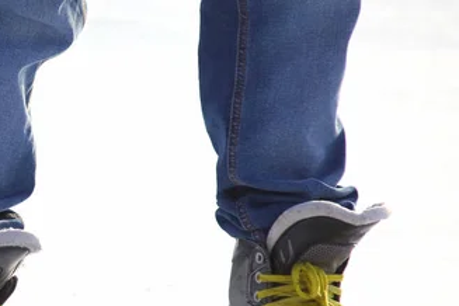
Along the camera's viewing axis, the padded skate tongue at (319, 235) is 2.22 m out.
